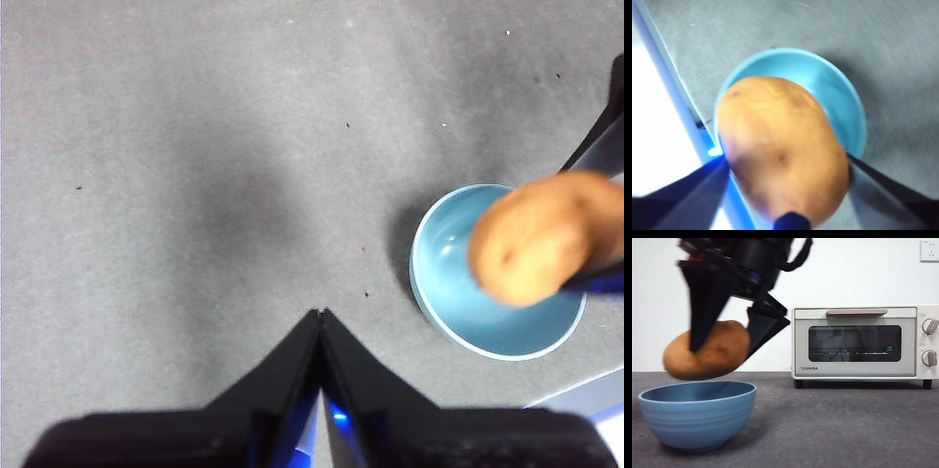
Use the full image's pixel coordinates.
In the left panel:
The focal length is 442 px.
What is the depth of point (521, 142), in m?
0.393
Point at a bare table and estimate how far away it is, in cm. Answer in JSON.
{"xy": [196, 175], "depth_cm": 35.0}
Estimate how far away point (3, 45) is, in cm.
36.5
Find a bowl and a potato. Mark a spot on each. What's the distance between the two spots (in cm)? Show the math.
Bowl: at (449, 293), depth ≈ 34.3 cm
Potato: at (546, 249), depth ≈ 20.7 cm
Gap across the image ≈ 4.0 cm
Depth gap = 34.3 - 20.7 = 13.6 cm
Distance = √(gap across the image² + depth gap²) = √(4.0² + 13.6²) = 14.2 cm
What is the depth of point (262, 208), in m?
0.349
